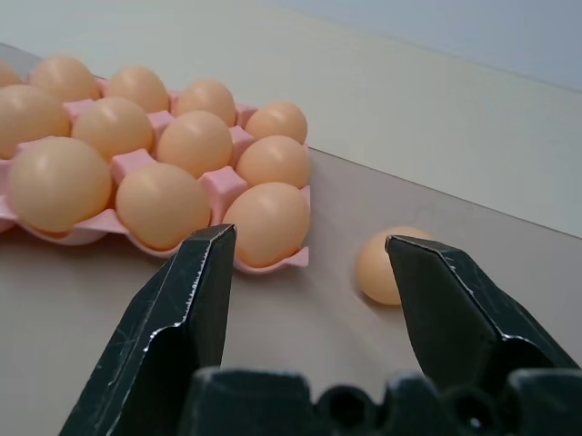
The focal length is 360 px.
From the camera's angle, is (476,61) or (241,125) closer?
(241,125)

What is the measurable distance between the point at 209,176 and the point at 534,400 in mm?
166

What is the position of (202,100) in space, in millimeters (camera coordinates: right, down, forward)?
(-55, -77, 234)

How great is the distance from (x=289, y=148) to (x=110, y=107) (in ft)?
0.331

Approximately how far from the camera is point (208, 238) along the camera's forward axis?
3.11 inches

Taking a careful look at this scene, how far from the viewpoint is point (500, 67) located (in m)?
0.560

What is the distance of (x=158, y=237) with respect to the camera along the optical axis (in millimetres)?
158

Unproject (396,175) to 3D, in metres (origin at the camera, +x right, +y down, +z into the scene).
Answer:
(0.085, -0.032, 0.275)

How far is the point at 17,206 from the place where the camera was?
5.73 inches

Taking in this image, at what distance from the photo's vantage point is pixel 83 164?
0.526 ft

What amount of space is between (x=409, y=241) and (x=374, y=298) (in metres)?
0.095

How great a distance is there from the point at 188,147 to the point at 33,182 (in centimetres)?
7.3

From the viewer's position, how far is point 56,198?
0.147 metres

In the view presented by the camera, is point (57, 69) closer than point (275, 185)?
No

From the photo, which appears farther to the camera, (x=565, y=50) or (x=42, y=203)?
(x=565, y=50)

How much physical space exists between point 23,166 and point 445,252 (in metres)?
0.168

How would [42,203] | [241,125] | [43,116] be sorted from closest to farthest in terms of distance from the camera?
[42,203]
[43,116]
[241,125]

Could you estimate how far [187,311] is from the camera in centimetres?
6.0

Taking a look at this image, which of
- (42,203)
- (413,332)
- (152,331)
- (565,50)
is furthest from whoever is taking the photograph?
(565,50)

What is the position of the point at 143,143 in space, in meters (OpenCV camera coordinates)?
(-0.079, -0.040, 0.197)

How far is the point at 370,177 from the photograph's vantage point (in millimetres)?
268

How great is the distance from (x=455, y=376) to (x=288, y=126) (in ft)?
0.632

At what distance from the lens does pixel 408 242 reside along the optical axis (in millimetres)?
90
